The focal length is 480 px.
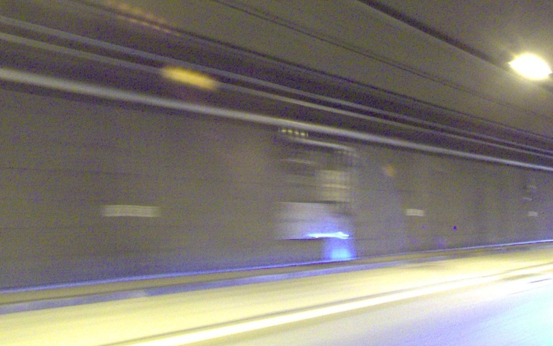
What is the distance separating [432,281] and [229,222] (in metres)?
4.51

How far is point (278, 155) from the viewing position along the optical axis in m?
12.0

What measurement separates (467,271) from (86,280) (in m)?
8.90

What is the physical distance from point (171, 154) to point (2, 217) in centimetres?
338

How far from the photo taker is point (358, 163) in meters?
14.2

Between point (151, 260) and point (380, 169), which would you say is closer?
point (151, 260)

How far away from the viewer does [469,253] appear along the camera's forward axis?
641 inches

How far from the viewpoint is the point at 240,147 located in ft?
36.9

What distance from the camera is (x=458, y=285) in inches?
383

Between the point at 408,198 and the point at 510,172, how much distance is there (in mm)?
7993

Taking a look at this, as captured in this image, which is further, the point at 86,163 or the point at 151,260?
the point at 151,260

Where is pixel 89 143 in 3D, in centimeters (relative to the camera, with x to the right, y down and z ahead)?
(-343, -52, 877)

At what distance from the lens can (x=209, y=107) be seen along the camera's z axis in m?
10.3

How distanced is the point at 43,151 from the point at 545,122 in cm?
1836

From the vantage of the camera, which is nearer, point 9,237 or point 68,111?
point 9,237

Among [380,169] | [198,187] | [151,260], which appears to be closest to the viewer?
[151,260]

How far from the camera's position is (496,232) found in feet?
65.7

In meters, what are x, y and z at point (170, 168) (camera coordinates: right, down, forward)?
(-2.19, -0.10, 9.89)

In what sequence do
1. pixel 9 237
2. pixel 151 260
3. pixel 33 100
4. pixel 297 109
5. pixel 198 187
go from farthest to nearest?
pixel 297 109
pixel 198 187
pixel 151 260
pixel 33 100
pixel 9 237

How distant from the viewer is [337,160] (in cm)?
1357

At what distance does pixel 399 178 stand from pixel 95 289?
1057 cm

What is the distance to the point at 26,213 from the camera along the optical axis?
311 inches

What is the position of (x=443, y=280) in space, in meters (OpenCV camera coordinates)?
(3.55, 2.20, 10.27)
